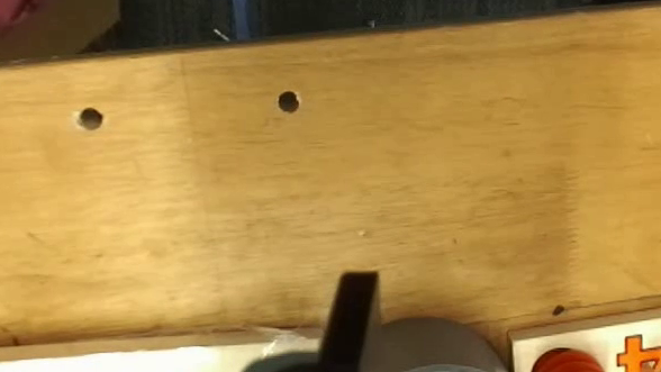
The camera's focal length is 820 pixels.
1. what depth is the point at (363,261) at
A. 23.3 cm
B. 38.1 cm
B. 38.1 cm
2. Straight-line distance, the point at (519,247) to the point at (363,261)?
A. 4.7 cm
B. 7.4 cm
B. 7.4 cm
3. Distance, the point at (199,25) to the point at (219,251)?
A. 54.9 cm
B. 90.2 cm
B. 90.2 cm
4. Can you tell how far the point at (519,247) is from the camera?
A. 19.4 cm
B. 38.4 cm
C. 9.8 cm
B. 38.4 cm
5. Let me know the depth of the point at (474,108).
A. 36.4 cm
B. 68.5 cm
A. 36.4 cm
